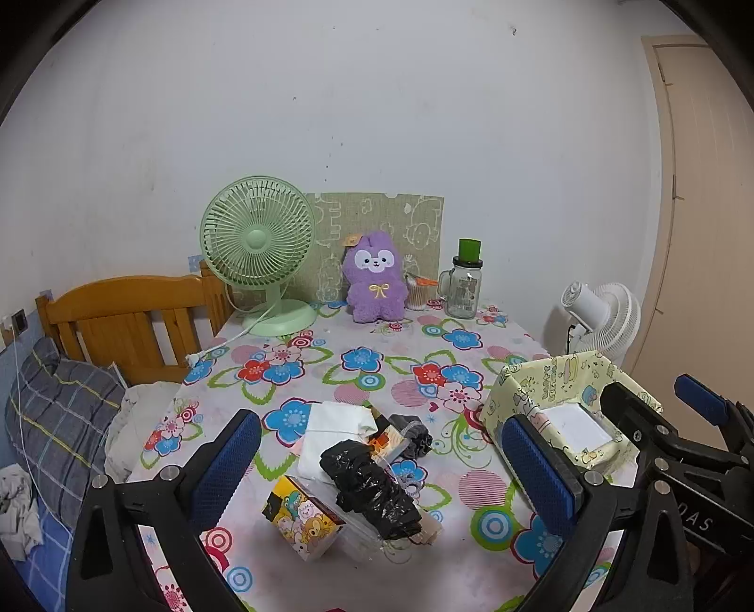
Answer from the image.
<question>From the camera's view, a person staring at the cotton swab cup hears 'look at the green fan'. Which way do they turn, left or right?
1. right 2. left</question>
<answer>2</answer>
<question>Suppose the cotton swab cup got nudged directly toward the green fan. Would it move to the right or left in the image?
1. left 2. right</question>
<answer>1</answer>
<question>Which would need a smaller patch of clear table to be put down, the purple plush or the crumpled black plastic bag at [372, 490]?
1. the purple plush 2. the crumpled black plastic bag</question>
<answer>2</answer>
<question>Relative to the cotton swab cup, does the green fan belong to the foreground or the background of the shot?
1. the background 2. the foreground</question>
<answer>2</answer>
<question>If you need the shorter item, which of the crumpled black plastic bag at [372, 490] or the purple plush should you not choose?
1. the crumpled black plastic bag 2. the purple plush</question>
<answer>2</answer>
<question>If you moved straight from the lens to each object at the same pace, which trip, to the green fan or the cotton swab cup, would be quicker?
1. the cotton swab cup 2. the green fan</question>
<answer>2</answer>
